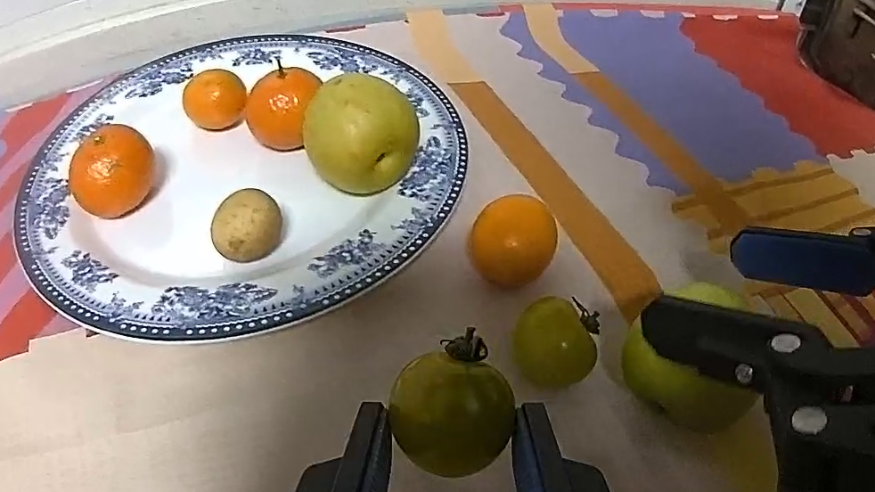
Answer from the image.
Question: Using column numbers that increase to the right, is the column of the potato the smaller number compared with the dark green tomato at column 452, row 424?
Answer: Yes

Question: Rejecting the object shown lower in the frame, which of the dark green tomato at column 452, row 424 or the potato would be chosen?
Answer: The potato

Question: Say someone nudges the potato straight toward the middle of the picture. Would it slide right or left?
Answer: Right

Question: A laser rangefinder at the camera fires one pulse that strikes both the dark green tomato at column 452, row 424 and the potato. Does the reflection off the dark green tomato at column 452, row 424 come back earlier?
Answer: Yes

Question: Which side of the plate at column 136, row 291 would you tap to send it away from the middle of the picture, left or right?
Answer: Right

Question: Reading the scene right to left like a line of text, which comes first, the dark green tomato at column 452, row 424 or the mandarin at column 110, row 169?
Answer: The dark green tomato

